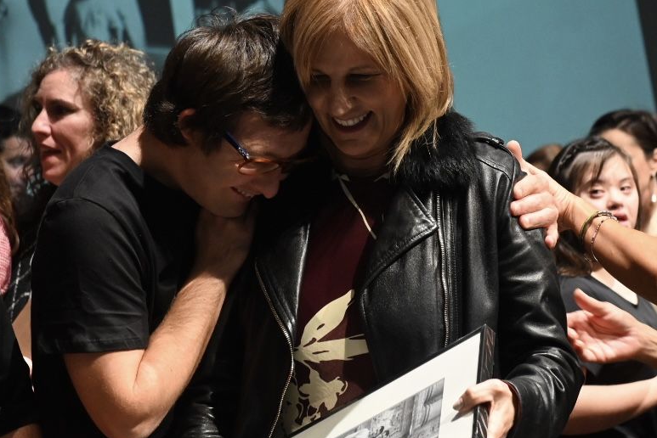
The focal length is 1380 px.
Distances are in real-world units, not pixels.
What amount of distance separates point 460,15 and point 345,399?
3.43m

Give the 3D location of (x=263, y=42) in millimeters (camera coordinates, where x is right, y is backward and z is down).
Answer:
(-96, -2020, -261)

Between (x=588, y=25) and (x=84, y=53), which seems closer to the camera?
(x=84, y=53)

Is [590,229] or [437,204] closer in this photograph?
[437,204]

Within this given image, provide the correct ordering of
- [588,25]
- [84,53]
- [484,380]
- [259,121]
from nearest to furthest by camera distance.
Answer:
[484,380]
[259,121]
[84,53]
[588,25]

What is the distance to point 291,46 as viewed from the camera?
6.39ft

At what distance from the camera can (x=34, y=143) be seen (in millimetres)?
3405

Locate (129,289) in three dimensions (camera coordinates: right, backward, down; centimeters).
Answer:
(-29, -201, 10)

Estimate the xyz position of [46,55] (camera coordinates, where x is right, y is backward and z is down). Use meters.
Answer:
(-0.81, -3.97, -0.47)

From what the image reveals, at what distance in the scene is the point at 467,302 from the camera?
1902mm

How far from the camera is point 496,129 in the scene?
5191 millimetres

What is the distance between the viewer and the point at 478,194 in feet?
6.36

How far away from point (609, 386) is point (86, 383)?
1492 mm

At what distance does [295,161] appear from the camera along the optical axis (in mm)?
2023

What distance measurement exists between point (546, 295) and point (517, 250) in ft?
0.25

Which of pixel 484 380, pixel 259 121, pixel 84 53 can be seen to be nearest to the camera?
pixel 484 380

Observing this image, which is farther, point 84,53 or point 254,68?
point 84,53

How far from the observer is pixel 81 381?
1.99 meters

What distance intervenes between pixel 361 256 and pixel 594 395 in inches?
49.9

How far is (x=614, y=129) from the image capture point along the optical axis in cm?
445

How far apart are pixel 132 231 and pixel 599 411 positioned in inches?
55.7

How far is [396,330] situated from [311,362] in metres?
0.14

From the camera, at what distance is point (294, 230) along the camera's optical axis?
201 cm
